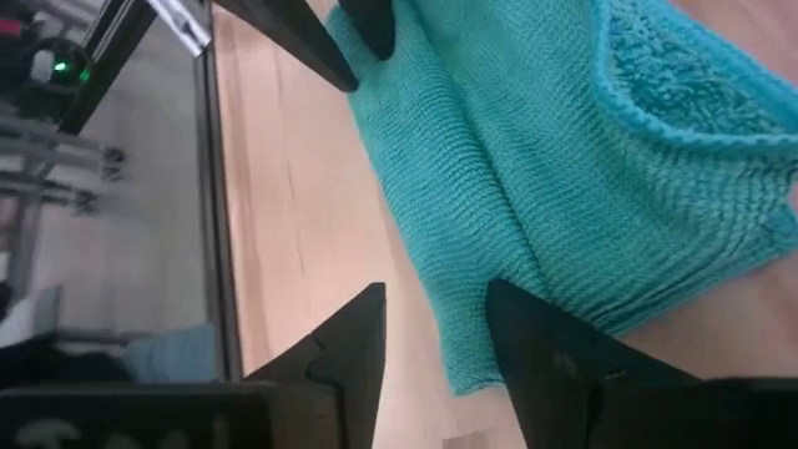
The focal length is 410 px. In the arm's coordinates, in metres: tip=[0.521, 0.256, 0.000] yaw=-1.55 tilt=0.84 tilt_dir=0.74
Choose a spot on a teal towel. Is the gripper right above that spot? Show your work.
Teal towel: at (577, 131)
Where the gripper would land: (448, 296)
Error right in the picture ≈ 0.038 m
Error up in the picture ≈ 0.041 m
Picture right, in the arm's axes = (cos(yaw), sin(yaw)) = (cos(-1.55), sin(-1.55)) = (0.021, -1.000)
Picture up, in the arm's axes = (-sin(yaw), cos(yaw)) = (1.000, 0.021)
Move = error right × picture right + error up × picture up = 0.038 × (0.021, -1.000) + 0.041 × (1.000, 0.021) = (0.042, -0.037) m
New position = tip + move = (0.521, 0.256) + (0.042, -0.037) = (0.563, 0.219) m
Distance to move = √(0.042² + (-0.037)²) = 0.056 m
Lined up (within 0.02 m)? 0.056 ≥ 0.02, so no
